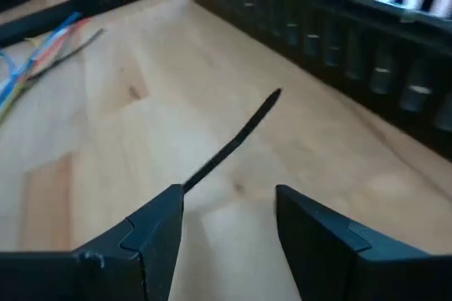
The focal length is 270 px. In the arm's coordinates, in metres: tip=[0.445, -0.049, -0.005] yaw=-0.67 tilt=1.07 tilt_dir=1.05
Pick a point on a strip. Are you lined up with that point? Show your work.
Strip: at (213, 163)
Where the gripper would land if it went straight down: (236, 209)
Error right in the picture ~ -0.010 m
Error up in the picture ~ 0.025 m
Picture right, in the arm's axes = (cos(yaw), sin(yaw)) = (cos(-0.67), sin(-0.67)) = (0.784, -0.621)
Picture up, in the arm's axes = (-sin(yaw), cos(yaw)) = (0.621, 0.784)
Move = error right * picture right + error up * picture up = -0.010 * (0.784, -0.621) + 0.025 * (0.621, 0.784) = (0.008, 0.026) m
Target = tip + move = (0.445, -0.049) + (0.008, 0.026) = (0.453, -0.023) m
Length of the move = sqrt(0.008**2 + 0.026**2) = 0.027 m
Lined up (within 0.02 m)? 0.027 >= 0.02, so no
